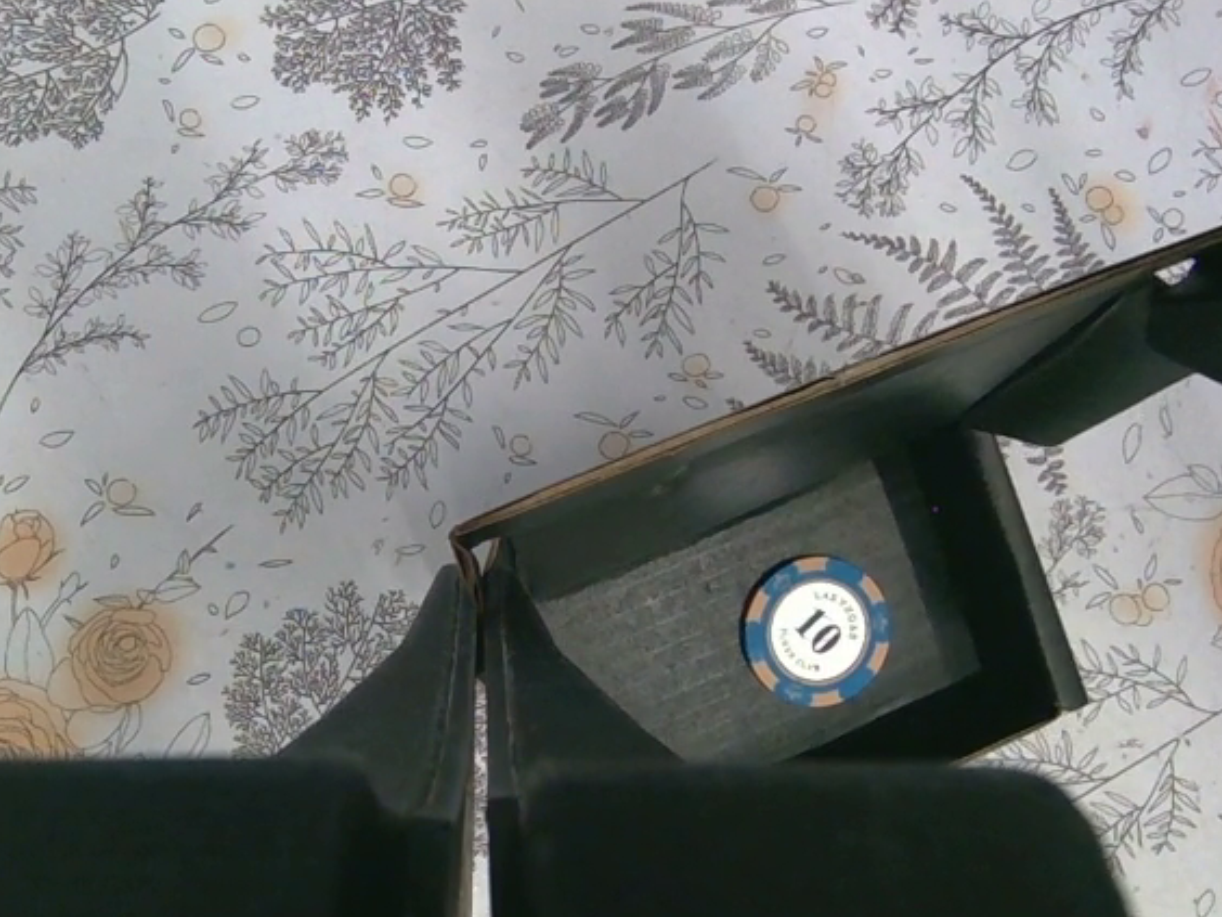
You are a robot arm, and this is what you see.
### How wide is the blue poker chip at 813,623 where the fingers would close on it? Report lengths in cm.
Maybe 4.0cm.

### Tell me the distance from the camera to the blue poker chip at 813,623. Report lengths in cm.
About 24.4cm.

